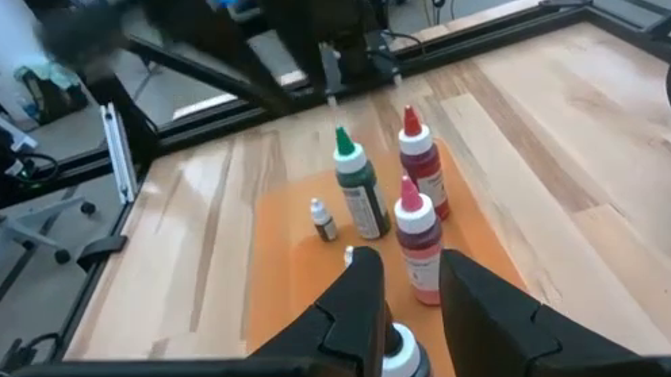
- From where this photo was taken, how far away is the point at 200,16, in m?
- 0.215 meters, roughly.
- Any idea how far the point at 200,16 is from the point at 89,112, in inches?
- Just about 163.4 inches.
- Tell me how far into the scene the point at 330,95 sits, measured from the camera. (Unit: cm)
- About 68.6 centimeters from the camera.
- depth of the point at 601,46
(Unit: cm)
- Its depth is about 58.3 centimeters.
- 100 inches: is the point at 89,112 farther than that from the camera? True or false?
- True
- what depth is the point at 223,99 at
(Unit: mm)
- About 814 millimeters from the camera.
